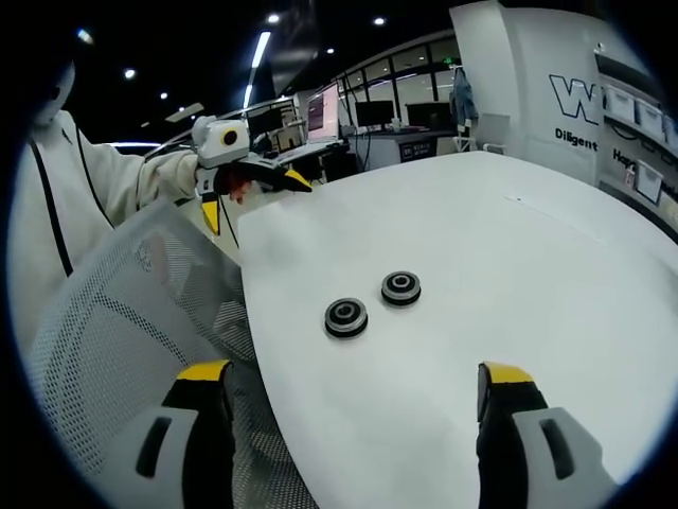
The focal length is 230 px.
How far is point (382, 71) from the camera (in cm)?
333.4
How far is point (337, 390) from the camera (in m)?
0.169
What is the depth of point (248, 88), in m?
3.419
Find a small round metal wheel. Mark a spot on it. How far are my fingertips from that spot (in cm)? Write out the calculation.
Where the fingertips would meet: at (355, 363), depth ≈ 12.5 cm
Small round metal wheel: at (346, 313), depth ≈ 21.7 cm
Ahead = object depth − fingertip depth = 21.7 − 12.5 = 9.2 cm
Right of the fingertips ≈ -0.6 cm
Down from the fingertips ≈ -1.0 cm
Distance = √(ahead² + right² + down²) = √(9.2² + (-0.6)² + (-1.0)²) = 9.3 cm
